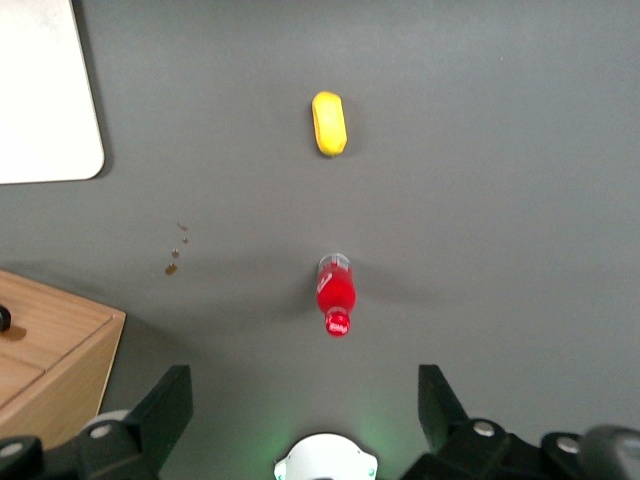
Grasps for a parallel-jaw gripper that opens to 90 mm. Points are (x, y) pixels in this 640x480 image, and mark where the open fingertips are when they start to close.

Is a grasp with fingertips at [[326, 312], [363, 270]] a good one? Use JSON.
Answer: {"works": false, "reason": "finger_hits_object"}

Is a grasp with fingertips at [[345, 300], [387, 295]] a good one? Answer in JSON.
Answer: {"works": false, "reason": "finger_hits_object"}

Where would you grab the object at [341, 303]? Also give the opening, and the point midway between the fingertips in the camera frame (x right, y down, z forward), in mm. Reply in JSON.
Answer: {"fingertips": [[315, 312], [357, 308]], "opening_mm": 50, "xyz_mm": [14, 83, 458]}

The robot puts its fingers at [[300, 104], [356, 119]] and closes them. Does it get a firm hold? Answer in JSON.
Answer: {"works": true}

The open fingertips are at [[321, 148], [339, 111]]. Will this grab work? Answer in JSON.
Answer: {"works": false, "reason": "too_narrow"}

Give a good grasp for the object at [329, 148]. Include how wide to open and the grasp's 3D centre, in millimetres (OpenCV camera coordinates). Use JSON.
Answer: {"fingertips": [[308, 127], [351, 122]], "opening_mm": 60, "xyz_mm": [7, -161, 537]}

